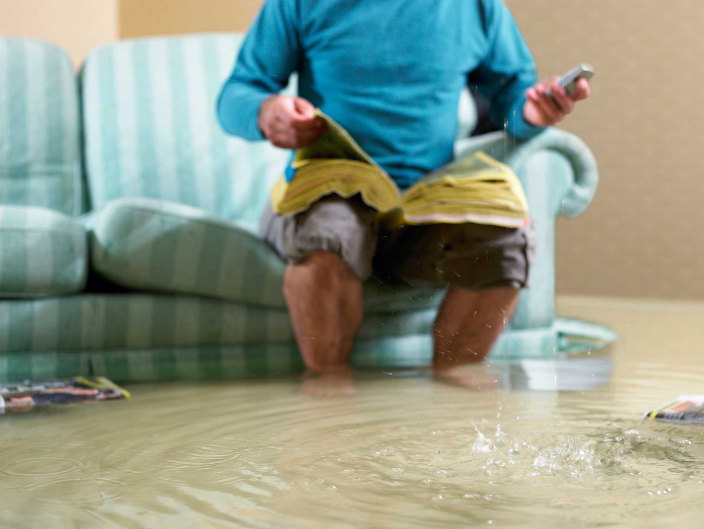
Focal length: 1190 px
the sofa seat cushion near (207, 257) observed depth: 6.8 ft
proximity winner the sofa backrest cushion near (169, 127) vs the gray shorts: the gray shorts
the open magazine near (378, 190) camera distance: 6.5 ft
the sofa backrest cushion near (169, 127) → the gray shorts near (403, 245) length: 2.6 ft
